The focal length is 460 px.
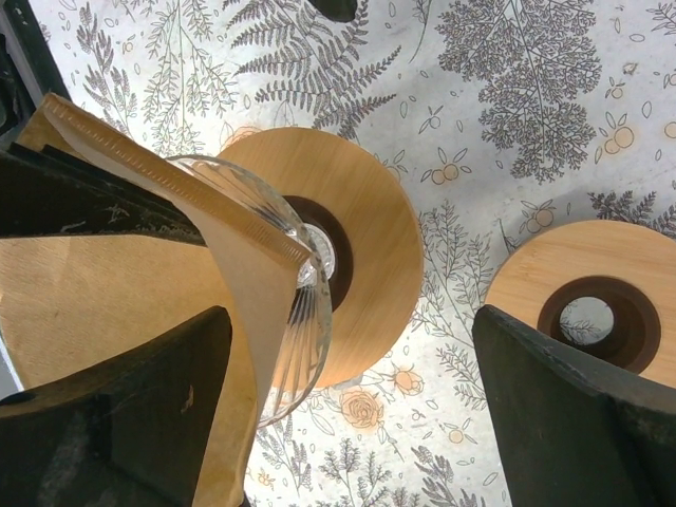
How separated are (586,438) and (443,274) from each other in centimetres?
21.2

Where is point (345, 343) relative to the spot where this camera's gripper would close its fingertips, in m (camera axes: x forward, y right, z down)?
(0.057, -0.001, 0.021)

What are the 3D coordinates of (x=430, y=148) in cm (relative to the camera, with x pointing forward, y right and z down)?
(27.9, 5.7, -6.4)

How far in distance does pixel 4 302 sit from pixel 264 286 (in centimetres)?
8.6

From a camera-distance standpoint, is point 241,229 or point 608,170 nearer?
point 241,229

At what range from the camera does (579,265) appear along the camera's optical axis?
23.8 centimetres

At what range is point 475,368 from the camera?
0.285 meters

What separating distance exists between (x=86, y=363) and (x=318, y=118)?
20.5 centimetres

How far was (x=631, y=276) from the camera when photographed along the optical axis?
23.1 centimetres

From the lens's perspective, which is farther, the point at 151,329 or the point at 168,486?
the point at 151,329

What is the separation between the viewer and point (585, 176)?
0.255 meters

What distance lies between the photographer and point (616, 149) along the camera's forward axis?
0.249 meters

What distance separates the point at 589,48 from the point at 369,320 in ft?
0.645

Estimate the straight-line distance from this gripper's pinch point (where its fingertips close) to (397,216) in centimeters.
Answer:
6.1

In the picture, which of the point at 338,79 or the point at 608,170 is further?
the point at 338,79

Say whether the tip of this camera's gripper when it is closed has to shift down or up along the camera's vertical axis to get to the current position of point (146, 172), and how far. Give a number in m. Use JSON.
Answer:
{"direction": "up", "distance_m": 0.039}

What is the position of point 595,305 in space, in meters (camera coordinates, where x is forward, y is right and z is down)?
(0.260, 0.150, 0.031)

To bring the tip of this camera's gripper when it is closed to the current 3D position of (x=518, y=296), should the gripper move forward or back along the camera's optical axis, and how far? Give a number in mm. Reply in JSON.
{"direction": "forward", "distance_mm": 100}

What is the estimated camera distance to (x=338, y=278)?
0.205 m

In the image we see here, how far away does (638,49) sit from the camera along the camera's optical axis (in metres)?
0.241

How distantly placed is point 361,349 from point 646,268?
15.5cm

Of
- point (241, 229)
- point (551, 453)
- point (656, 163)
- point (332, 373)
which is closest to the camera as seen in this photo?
point (551, 453)

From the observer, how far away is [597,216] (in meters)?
0.256

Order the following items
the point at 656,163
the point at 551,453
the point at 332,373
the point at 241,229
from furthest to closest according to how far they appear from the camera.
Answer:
the point at 656,163 > the point at 332,373 > the point at 241,229 > the point at 551,453

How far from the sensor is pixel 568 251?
23.9 cm

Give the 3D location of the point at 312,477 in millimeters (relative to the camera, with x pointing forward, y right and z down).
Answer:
(327, -18, 162)

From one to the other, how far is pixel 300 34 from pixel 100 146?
22.3 cm
